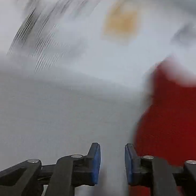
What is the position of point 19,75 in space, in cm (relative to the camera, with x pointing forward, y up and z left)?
(28.1, 3.4, 11.8)

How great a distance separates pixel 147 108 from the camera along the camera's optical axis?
0.311 meters

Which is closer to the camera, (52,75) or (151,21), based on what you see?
(52,75)

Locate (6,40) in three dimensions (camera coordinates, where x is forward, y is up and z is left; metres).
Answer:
(0.304, 0.097, 0.156)

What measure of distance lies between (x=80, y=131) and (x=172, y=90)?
17.3 cm

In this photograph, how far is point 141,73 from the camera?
1.127ft

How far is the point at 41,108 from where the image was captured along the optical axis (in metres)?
0.265

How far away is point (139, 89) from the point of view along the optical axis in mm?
325

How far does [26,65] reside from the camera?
11.51 inches

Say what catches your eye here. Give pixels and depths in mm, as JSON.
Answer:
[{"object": "grey bed cover", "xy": [13, 113], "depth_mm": 251}]

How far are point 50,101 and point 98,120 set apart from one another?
0.072m

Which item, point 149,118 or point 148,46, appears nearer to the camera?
point 149,118

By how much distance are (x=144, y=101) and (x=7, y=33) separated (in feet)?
0.856

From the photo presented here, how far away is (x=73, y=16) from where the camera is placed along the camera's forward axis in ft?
1.219

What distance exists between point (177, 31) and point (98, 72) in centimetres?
26.6

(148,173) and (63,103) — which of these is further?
(63,103)

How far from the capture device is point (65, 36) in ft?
1.118

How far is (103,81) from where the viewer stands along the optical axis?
314 mm
